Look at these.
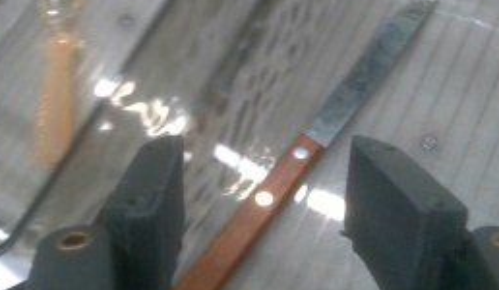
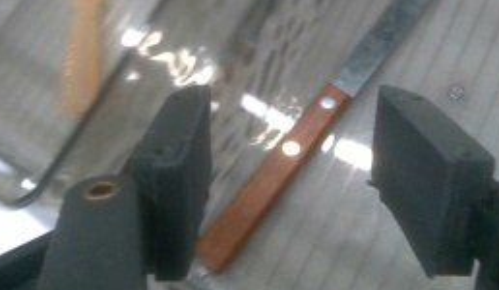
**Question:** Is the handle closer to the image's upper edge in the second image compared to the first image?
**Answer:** yes

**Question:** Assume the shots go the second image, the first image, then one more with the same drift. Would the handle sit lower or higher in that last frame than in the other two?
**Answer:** lower

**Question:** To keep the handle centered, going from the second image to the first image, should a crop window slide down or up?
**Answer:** down

